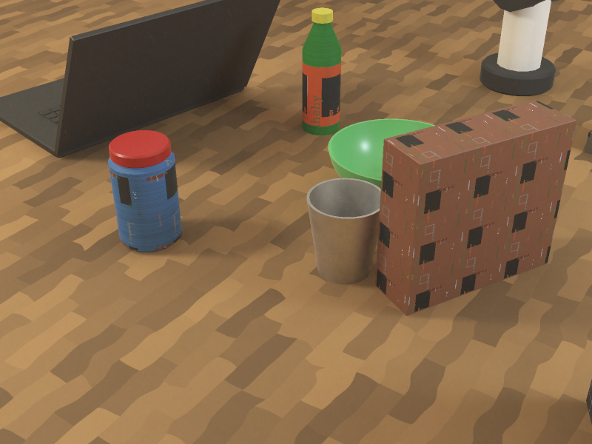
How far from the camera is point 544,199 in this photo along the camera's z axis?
82.6 cm

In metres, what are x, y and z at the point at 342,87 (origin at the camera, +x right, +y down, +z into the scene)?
(0.080, -0.229, 1.324)

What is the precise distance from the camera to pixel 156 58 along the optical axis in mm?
1079

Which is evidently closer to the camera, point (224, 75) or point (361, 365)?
point (361, 365)

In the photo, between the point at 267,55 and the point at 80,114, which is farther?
the point at 267,55

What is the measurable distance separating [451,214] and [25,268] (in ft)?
1.58

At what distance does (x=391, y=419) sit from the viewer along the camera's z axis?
68.9 centimetres

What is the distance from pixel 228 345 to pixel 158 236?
0.19 metres

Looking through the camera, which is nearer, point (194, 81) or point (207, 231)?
point (207, 231)

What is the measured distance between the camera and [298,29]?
1.58 meters

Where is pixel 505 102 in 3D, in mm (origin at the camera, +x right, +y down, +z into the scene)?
(343, -196, 1268)

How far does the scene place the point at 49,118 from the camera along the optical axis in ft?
3.92

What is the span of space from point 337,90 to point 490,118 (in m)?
0.39

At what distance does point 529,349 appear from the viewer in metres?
0.77

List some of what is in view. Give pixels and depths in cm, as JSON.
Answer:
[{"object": "bottle", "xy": [321, 76], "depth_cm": 111.9}, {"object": "laptop", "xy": [142, 73], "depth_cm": 108.6}]

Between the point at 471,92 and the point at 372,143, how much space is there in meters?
0.32

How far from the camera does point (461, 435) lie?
673 millimetres

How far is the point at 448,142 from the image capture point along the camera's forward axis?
748 mm
